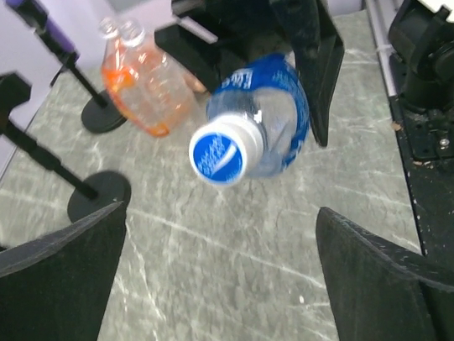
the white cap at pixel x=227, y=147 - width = 1.4 inches
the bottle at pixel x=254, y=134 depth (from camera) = 6.1 inches
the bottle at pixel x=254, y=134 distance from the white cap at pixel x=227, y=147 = 0.7 inches
